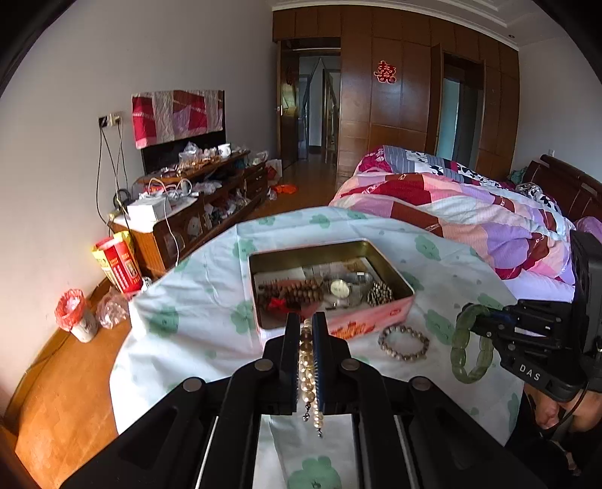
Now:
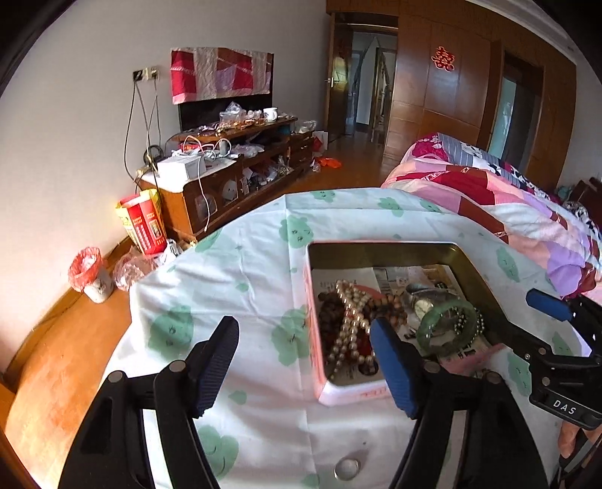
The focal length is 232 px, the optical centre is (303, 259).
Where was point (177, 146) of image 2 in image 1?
[142, 189]
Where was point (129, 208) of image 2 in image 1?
[105, 250]
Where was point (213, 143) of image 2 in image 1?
[175, 184]
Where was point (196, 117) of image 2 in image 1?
[157, 160]
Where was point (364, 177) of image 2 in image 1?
[318, 198]
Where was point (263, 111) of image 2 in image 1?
[218, 148]
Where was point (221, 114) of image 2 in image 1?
[180, 154]
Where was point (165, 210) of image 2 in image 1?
[138, 250]
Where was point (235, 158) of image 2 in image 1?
[196, 196]
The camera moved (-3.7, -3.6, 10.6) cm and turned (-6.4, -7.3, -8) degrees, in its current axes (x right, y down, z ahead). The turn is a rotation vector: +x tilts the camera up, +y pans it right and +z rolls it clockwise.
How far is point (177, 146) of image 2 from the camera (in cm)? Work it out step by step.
Match in image 1: (142, 189)
Lens distortion: too large to triangulate
Depth ≈ 115.4 cm
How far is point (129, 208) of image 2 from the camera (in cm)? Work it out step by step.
Match in image 1: (105, 250)
Lens distortion: too large to triangulate
Depth ≈ 90.4 cm
